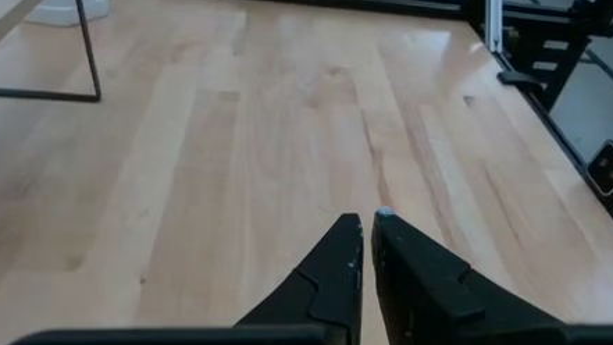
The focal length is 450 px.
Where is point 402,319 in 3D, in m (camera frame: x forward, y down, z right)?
(0.083, 0.027, 0.018)

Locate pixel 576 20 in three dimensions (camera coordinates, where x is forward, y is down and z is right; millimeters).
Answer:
(800, -283, 502)

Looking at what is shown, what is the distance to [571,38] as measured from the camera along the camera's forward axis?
808mm

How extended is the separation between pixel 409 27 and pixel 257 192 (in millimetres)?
462

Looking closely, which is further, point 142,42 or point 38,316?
point 142,42

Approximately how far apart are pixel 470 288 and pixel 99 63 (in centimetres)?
56.2

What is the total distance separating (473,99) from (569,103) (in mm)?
2335

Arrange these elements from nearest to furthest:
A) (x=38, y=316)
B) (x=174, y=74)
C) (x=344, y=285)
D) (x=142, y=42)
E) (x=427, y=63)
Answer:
(x=344, y=285), (x=38, y=316), (x=174, y=74), (x=142, y=42), (x=427, y=63)

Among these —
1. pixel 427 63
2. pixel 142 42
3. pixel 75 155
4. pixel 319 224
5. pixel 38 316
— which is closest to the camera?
pixel 38 316

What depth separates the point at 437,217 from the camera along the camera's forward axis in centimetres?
40.7

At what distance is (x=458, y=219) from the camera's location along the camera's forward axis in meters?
0.409

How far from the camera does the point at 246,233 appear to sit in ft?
1.219

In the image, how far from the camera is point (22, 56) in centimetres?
52.6

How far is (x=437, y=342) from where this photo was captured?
6.5cm

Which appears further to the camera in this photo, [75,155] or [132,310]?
[75,155]

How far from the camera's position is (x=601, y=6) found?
2.574ft

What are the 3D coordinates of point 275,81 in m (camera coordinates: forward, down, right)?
(0.550, -0.112, -0.037)

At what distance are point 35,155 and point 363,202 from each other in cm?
29.9

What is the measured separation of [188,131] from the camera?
0.459m

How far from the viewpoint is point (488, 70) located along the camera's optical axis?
25.19 inches

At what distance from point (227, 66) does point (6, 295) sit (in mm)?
350

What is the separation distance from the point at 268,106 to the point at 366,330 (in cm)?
27.9

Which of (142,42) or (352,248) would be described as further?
(142,42)
